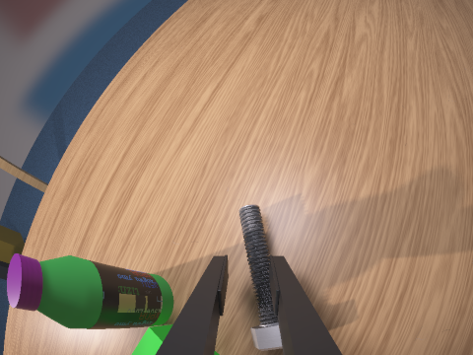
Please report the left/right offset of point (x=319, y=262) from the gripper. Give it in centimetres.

4.8 centimetres right.

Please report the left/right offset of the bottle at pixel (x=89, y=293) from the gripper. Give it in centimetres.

8.8 centimetres left.

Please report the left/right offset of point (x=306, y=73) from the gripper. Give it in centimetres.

6.1 centimetres right.

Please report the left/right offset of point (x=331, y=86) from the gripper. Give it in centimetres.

8.0 centimetres right.

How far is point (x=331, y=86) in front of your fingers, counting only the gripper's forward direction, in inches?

3.7 inches.

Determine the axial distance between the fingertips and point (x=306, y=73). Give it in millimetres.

115 millimetres.

